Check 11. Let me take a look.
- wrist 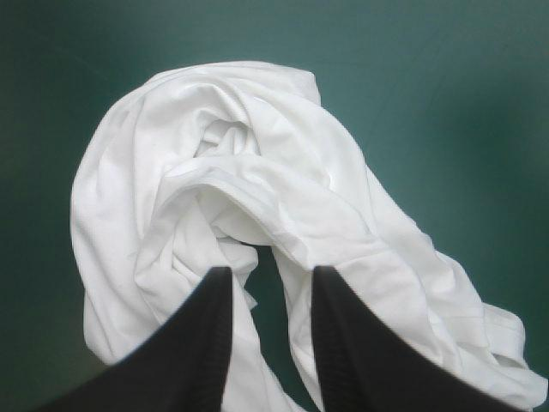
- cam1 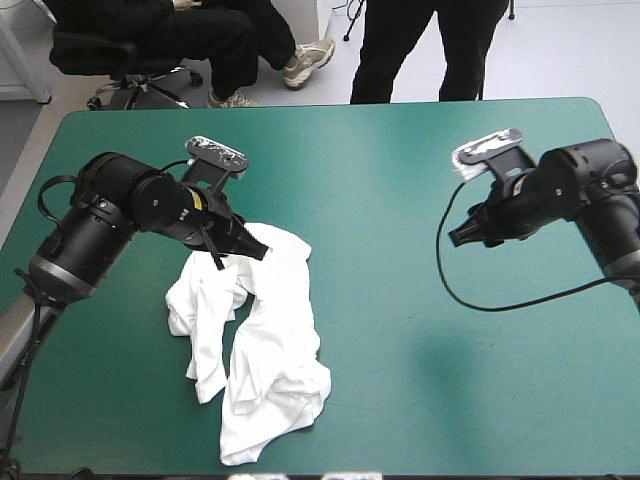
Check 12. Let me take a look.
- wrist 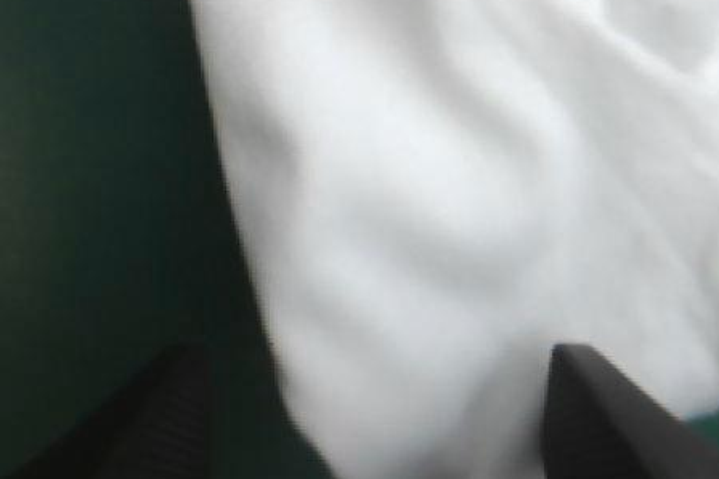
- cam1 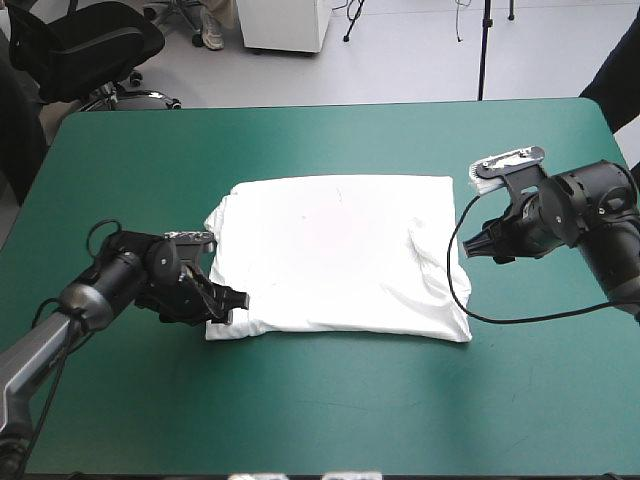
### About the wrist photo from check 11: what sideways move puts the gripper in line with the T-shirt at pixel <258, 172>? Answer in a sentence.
I need to move sideways to line up with the T-shirt at pixel <258, 172>, and the move is 0.008 metres left.

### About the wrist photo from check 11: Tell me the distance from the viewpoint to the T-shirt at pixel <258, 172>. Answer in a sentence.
Measured from the camera, the T-shirt at pixel <258, 172> is 0.286 metres away.

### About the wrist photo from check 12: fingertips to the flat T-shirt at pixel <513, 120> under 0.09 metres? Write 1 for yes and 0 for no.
1

